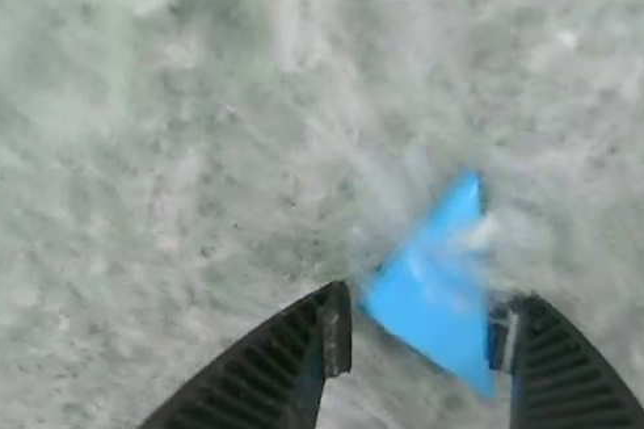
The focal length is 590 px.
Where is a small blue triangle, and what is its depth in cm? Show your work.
Pixel: (426, 297)
Edge pixels: (369, 290), (480, 284)
Size in pixels = √((480 − 369)² + (290 − 284)²) = 111 px
Actual size ≈ 2.2 cm
Depth = focal length × actual size ÷ size in pixels = 590 × 2.2 ÷ 111 = 11.7 cm
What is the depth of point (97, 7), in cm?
10.2
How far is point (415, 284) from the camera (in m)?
0.115
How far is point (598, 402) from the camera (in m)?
0.094
